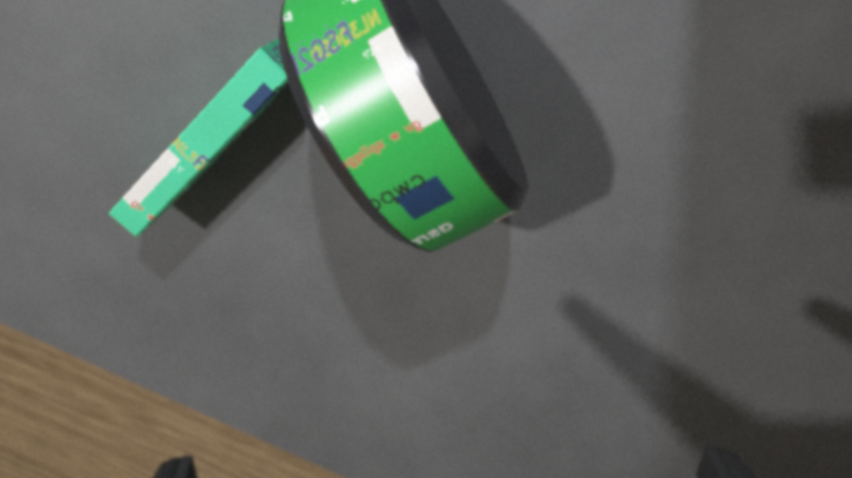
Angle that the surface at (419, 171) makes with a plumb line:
79 degrees
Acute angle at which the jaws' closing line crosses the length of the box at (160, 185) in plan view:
45 degrees
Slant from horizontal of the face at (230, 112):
0 degrees
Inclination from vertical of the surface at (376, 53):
61 degrees
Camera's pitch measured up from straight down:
27 degrees
